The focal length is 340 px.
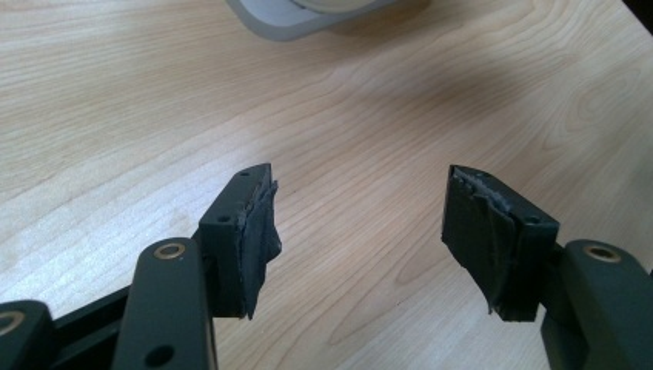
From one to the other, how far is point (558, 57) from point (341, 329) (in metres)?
0.351

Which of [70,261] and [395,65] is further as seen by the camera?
[395,65]

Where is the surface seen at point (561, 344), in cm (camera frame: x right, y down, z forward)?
(4.7, 3.2, 6.7)

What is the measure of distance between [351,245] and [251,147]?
76 mm

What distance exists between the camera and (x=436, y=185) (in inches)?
8.60

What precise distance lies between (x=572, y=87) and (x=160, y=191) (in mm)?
376

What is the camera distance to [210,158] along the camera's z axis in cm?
17.2

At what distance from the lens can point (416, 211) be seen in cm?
20.5

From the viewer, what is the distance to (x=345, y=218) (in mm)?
187

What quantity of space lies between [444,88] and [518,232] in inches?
8.19

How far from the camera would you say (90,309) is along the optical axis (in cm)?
6.3

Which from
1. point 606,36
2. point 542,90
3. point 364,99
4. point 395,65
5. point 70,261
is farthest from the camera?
point 606,36

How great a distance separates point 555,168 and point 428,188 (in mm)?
133

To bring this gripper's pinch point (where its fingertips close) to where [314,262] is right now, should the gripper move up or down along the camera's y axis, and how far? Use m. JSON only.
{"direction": "down", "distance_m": 0.038}

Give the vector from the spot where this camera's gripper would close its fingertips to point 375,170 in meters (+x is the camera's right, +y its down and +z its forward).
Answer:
(0.020, -0.011, 0.094)

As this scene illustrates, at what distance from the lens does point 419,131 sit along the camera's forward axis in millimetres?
231

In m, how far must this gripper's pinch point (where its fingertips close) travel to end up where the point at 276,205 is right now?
0.073

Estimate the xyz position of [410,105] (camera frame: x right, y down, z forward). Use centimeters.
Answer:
(5.9, -5.6, 23.7)

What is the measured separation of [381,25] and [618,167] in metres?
0.254

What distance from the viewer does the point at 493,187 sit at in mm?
87

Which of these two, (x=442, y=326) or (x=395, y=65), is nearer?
(x=442, y=326)

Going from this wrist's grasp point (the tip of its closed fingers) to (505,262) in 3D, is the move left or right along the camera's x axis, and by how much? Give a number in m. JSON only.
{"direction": "right", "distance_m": 0.031}

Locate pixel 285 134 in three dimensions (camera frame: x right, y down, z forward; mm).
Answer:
(-24, -29, 192)

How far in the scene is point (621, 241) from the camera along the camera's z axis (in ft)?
0.875

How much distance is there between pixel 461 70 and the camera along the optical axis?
27.3 cm

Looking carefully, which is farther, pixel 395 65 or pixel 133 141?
pixel 395 65

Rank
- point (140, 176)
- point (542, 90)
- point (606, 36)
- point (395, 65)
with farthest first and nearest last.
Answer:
1. point (606, 36)
2. point (542, 90)
3. point (395, 65)
4. point (140, 176)
